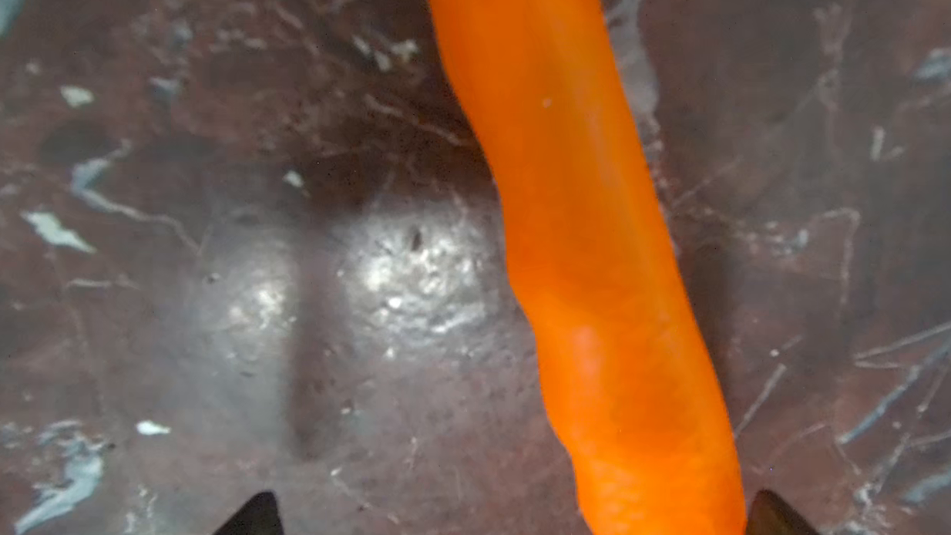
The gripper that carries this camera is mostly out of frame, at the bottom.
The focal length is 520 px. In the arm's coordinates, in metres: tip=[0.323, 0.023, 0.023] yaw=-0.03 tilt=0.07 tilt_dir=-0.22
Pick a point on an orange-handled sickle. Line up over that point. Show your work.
Orange-handled sickle: pixel (638, 414)
Spot straight below the gripper: (510, 458)
Gap right in the picture ≈ 0.018 m
Gap up in the picture ≈ 0.029 m
Picture right, in the arm's axes = (cos(yaw), sin(yaw)) = (cos(-0.03), sin(-0.03)) = (1.000, -0.030)
Picture up, in the arm's axes = (-sin(yaw), cos(yaw)) = (0.030, 1.000)
Move = gap right × picture right + gap up × picture up = 0.018 × (1.000, -0.030) + 0.029 × (0.030, 1.000) = (0.019, 0.028) m
Goal = tip + move = (0.323, 0.023) + (0.019, 0.028) = (0.342, 0.051) m
Distance to move = √(0.019² + 0.028²) = 0.034 m
Lined up already (within 0.02 m)? 0.034 ≥ 0.02, so no
